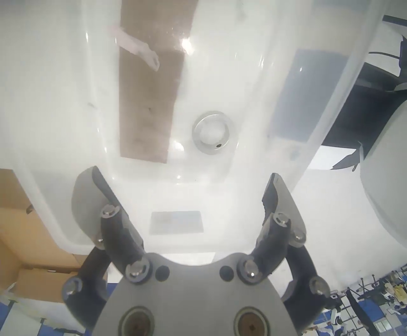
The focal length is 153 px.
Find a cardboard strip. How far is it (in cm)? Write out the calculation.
Position in the image: (146, 105)
Endpoints: (118, 78), (180, 81)
Size in pixels = √((180 − 118)² + (81 − 78)²) = 62 px
Actual size ≈ 6.4 cm
Depth = focal length × actual size / size in pixels = 153 × 6.4 / 62 = 15.8 cm
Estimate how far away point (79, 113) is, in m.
0.168
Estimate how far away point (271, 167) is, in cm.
22.7
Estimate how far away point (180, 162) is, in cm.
21.5
